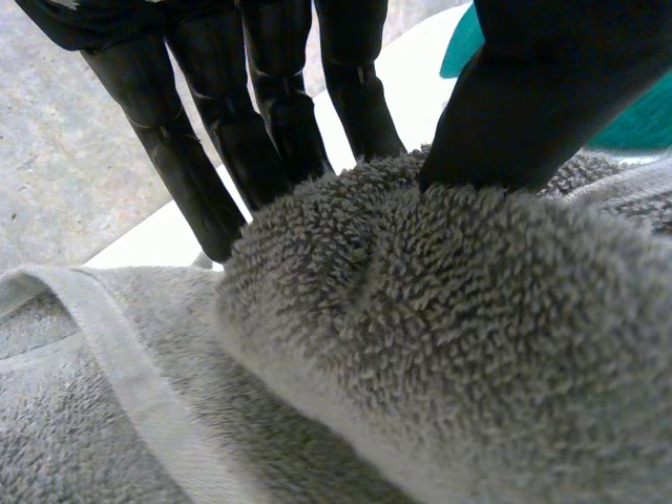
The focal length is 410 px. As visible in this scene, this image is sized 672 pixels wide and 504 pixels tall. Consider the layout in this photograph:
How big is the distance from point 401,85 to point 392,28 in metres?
0.283

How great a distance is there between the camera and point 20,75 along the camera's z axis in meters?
0.500

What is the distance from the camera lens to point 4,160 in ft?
1.654

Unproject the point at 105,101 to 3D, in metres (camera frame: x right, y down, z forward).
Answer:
(-0.317, -0.211, 0.560)

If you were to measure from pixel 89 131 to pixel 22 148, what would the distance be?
0.263ft

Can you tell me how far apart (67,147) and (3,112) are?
0.072 metres

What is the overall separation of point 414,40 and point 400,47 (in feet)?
0.099

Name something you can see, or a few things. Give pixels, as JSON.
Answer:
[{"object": "grey towel", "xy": [441, 316]}]

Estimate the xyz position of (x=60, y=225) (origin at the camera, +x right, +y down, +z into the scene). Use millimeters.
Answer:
(-374, -41, 552)

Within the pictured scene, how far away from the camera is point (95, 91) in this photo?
1.805 feet

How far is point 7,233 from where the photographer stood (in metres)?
0.518

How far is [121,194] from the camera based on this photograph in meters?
0.594

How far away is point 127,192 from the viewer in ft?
1.962

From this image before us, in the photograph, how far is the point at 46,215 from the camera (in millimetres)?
541

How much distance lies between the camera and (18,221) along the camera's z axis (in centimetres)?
52.3
